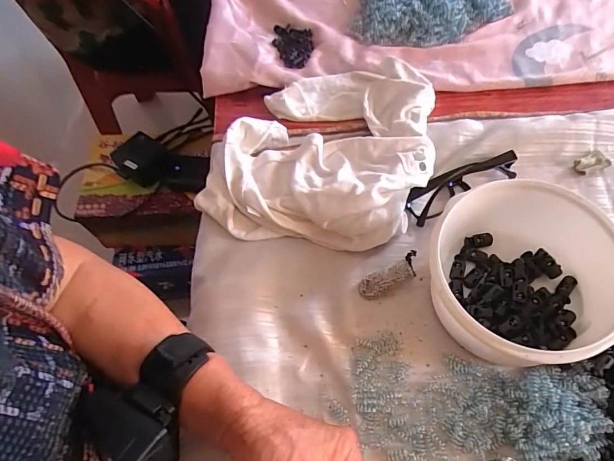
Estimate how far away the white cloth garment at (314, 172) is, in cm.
43.2
